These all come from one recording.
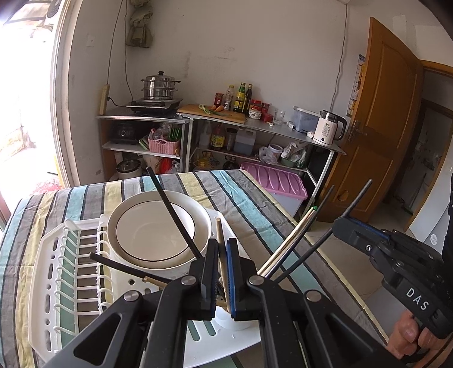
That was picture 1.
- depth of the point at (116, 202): 37 centimeters
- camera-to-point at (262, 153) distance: 151 centimeters
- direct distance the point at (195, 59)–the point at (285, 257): 160 centimeters
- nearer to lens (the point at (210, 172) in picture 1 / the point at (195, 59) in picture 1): the point at (210, 172) in picture 1
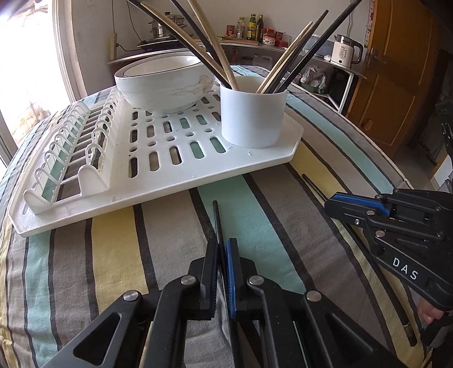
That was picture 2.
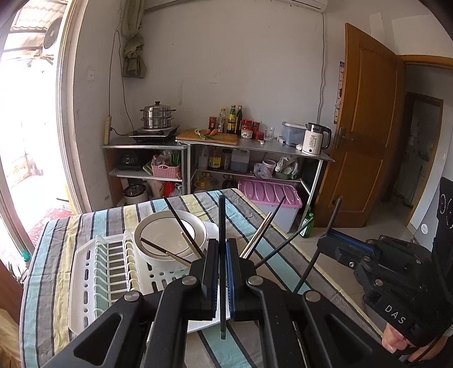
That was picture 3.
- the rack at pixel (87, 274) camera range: 29 centimeters
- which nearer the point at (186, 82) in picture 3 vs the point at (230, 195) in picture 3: the point at (230, 195) in picture 3
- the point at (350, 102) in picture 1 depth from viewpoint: 132 centimeters
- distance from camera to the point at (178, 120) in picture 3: 162 centimeters
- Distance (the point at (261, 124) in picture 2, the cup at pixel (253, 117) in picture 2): 1 centimeter
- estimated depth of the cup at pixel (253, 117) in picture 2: 16 centimeters
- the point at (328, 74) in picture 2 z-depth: 117 centimeters
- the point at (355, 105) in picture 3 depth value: 112 centimeters
